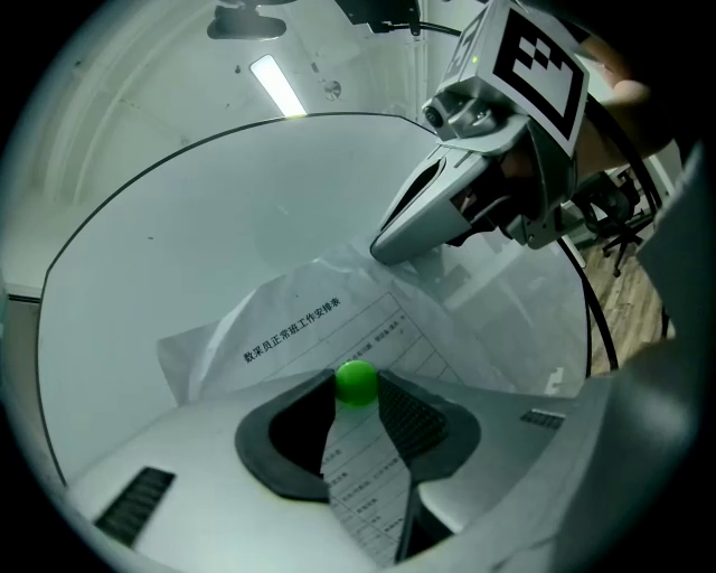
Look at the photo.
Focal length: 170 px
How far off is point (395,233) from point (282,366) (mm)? Somewhere around 117 mm.
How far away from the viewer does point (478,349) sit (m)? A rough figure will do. 0.13 m, roughly.
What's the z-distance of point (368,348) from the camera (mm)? Estimated at 115 mm.
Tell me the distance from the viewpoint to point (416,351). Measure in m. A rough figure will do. That's 0.12 m.
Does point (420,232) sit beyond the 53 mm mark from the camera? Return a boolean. True
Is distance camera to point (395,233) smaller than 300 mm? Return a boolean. True
